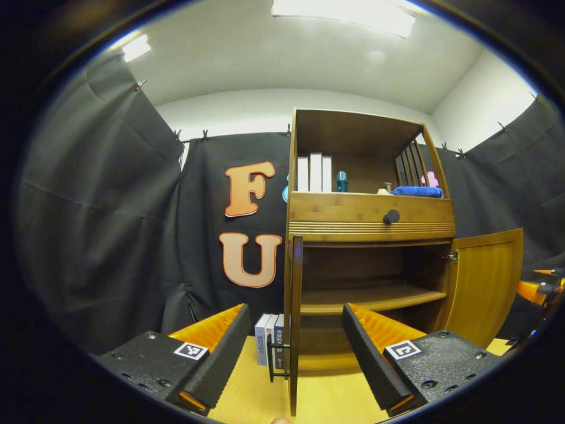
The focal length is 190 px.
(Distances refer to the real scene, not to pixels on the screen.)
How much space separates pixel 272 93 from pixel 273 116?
1.524 feet

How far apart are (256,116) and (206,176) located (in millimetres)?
1131

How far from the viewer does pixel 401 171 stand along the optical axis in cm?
86.1

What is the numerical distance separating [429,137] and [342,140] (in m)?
0.427

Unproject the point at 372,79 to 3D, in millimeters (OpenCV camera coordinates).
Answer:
(984, -1752, 1463)

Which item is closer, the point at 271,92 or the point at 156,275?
the point at 156,275

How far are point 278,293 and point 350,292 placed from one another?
35.8cm

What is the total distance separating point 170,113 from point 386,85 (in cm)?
269.3

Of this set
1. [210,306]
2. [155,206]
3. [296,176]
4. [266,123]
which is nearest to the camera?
[296,176]

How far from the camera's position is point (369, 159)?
908 millimetres

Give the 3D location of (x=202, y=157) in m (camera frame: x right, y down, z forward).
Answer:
(-0.490, -0.374, 1.031)

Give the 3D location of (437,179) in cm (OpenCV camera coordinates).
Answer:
(58.2, -14.6, 52.3)

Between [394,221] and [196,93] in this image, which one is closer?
[394,221]

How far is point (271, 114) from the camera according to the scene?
169.3 centimetres

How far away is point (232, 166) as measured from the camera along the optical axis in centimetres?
99.3

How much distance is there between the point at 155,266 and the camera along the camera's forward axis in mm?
683

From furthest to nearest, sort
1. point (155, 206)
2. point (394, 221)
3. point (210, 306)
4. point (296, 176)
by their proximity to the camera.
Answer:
1. point (210, 306)
2. point (155, 206)
3. point (296, 176)
4. point (394, 221)

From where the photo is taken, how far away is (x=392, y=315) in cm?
68.6

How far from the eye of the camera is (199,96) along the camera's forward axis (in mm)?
1813

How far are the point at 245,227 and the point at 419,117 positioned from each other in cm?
258.2

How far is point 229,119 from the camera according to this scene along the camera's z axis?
1.698 m

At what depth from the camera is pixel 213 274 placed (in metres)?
0.898
